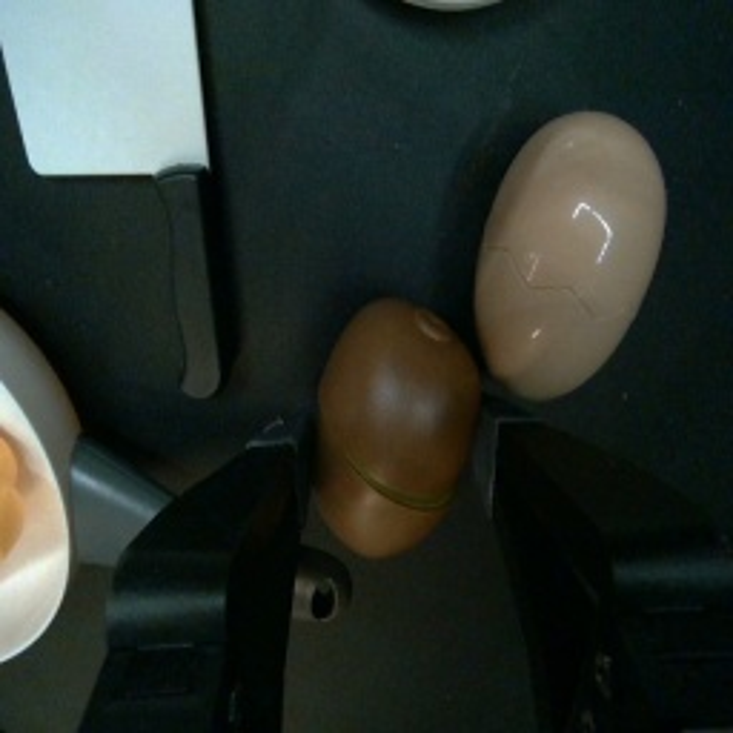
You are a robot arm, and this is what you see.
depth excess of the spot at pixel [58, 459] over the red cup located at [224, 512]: No red cup in view.
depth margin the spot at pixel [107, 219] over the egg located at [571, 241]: 3.7 cm.
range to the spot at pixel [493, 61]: 11.9 cm.
